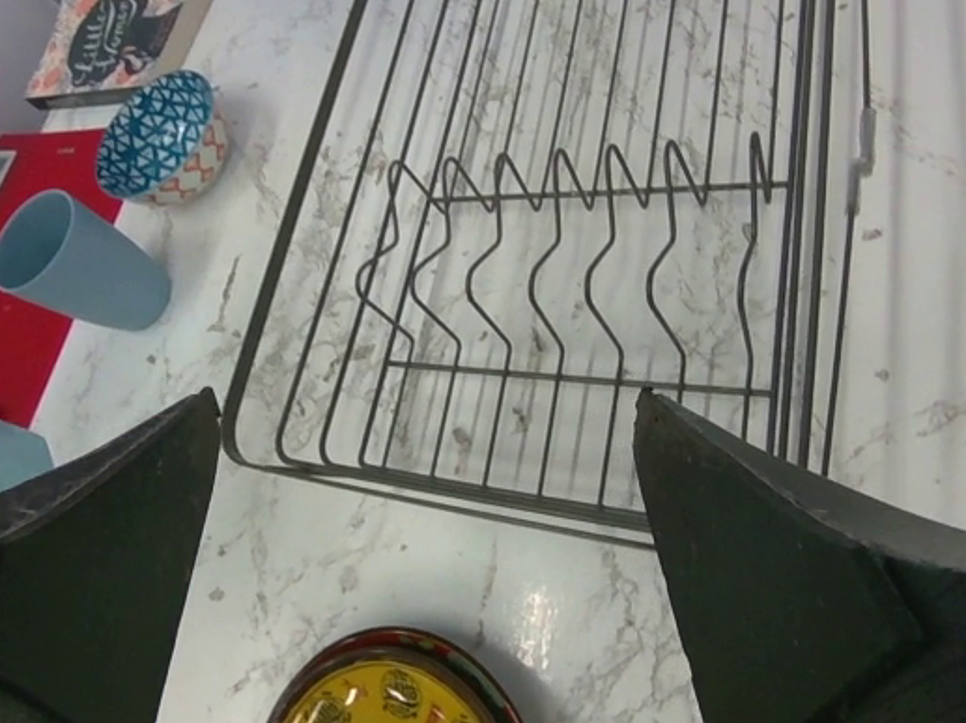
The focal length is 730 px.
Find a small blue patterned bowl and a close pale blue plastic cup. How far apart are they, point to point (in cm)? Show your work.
Small blue patterned bowl: pixel (165, 146), depth ≈ 60.9 cm
Close pale blue plastic cup: pixel (60, 258), depth ≈ 47.0 cm
Gap in the image plane ≈ 10.5 cm
Depth gap = 60.9 - 47.0 = 13.9 cm
Straight-line distance = sqrt(gap in the image plane^2 + depth gap^2) = sqrt(10.5^2 + 13.9^2) = 17.4 cm
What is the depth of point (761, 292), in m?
0.37
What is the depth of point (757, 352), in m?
0.36
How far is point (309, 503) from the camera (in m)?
0.43
